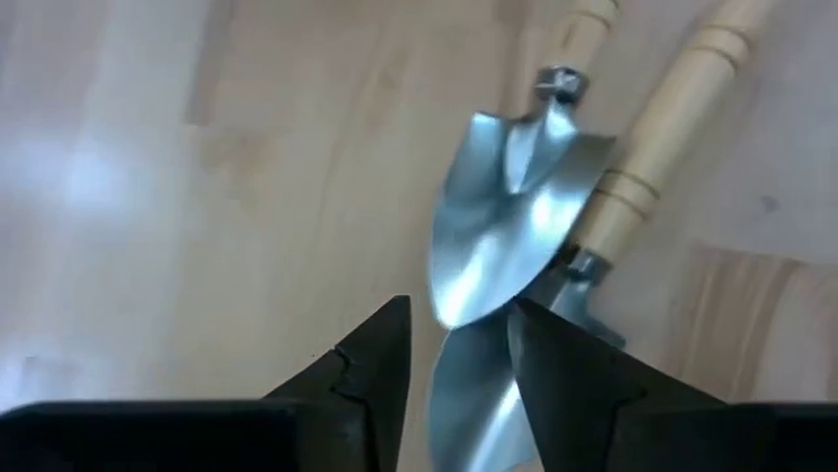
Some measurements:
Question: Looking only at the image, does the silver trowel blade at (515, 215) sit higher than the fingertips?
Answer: yes

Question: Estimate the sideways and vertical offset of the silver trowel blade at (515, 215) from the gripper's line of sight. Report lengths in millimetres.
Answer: 16 right / 21 up

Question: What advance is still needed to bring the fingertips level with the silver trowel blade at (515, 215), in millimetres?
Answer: 19

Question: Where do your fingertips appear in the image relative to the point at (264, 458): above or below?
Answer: above

